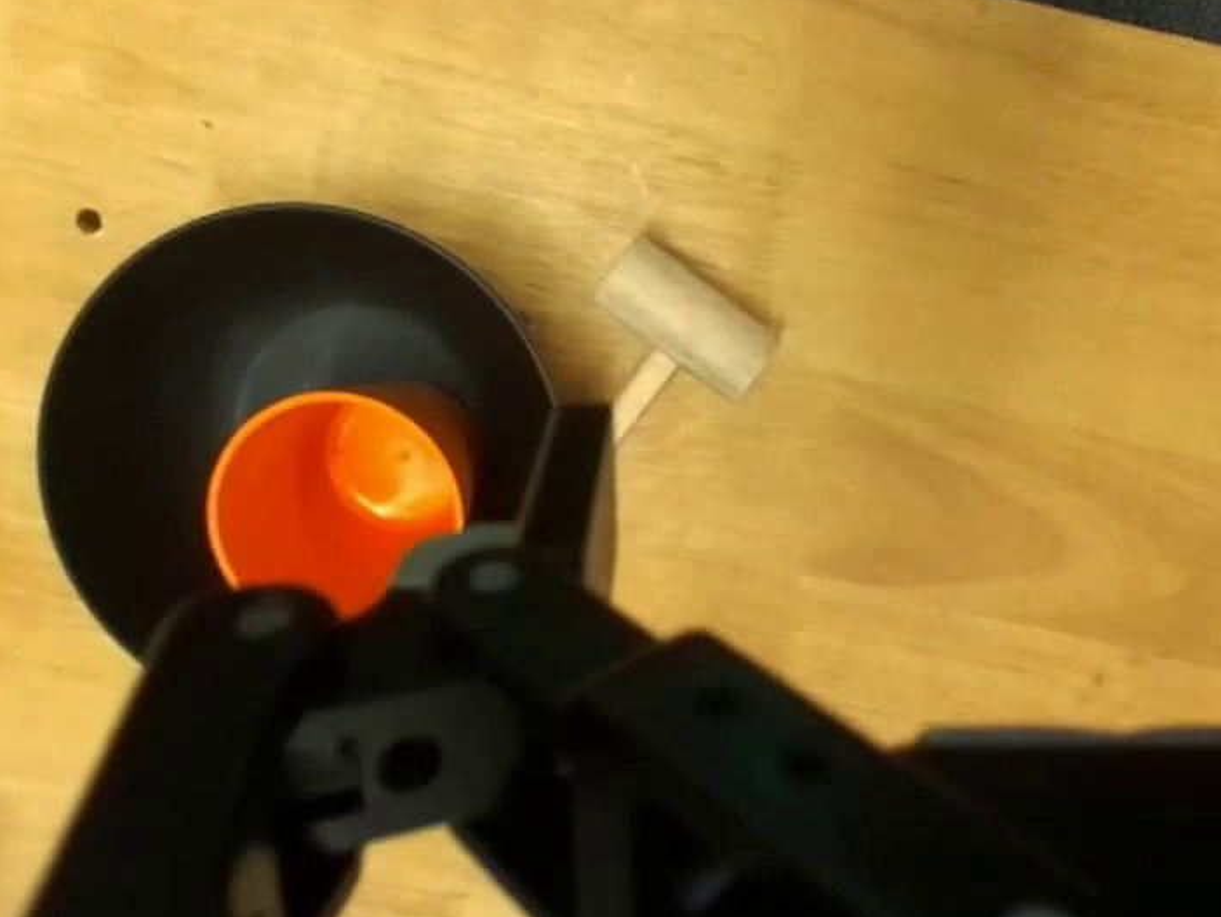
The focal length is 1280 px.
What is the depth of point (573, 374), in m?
0.472
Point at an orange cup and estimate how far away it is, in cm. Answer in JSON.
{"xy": [345, 470], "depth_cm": 45.9}
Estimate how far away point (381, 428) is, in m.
0.454
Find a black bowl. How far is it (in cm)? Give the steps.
Position in the image: (282, 300)
Opposite edges: (40, 483), (511, 313)
Apparent size = √((511 - 40)² + (483 - 313)²) = 501 px
True size ≈ 17.0 cm
Distance = focal length · true size / apparent size = 1280 · 17.0 / 501 = 43.4 cm
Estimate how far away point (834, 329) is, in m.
0.468
